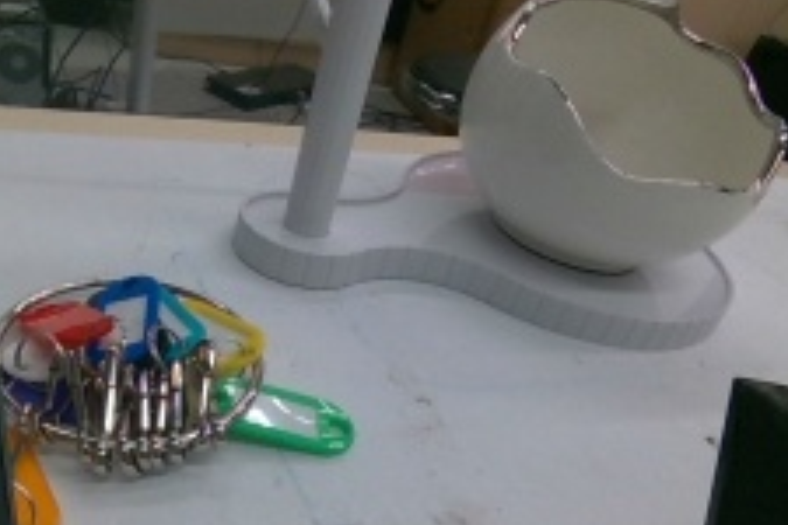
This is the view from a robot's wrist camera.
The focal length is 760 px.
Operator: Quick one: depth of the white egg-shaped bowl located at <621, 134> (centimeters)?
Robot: 38.5
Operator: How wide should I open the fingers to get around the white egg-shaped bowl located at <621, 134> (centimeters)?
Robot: 12.7
